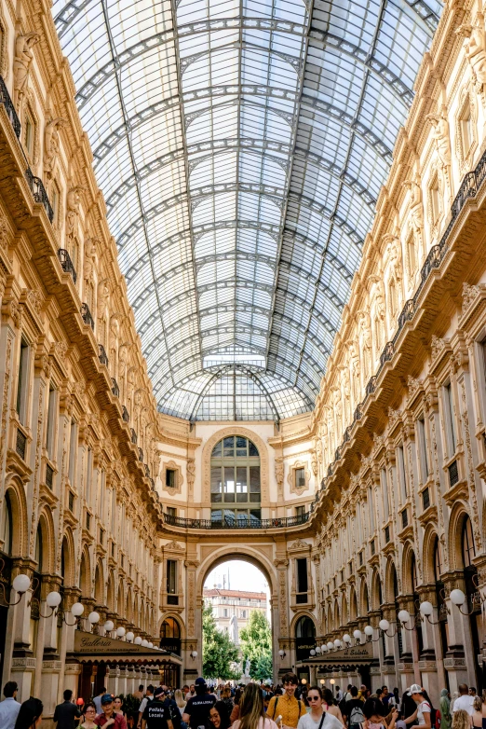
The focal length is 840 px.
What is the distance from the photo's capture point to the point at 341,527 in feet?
144

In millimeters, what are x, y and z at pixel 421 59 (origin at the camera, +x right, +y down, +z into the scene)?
(5588, -9557, 26359)

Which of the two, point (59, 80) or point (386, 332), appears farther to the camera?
point (386, 332)

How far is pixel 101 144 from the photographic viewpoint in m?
33.1

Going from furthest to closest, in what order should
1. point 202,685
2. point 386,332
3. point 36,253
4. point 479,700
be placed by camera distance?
1. point 386,332
2. point 36,253
3. point 479,700
4. point 202,685

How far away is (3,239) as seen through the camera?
18.1 m

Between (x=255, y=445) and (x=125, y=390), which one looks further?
(x=255, y=445)

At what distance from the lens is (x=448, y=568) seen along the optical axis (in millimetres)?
22078

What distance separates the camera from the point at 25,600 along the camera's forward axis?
772 inches

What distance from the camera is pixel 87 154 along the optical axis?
26922 millimetres

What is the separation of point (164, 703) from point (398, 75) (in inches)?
897

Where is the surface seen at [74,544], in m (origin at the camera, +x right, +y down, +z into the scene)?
(-5.23, 5.61, 26.19)

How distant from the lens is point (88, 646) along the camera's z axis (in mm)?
25656

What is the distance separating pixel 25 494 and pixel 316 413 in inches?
1447

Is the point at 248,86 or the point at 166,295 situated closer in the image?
the point at 248,86

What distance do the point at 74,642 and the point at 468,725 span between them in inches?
722

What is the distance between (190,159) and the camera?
129 feet

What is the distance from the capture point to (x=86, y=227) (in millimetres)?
29359

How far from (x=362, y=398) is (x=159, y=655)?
14682mm

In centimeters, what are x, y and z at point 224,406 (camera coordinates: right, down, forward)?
(-140, 328, 6506)

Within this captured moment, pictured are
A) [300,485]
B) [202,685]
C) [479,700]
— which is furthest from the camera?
[300,485]

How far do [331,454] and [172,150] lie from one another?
2009 cm

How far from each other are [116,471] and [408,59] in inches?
819
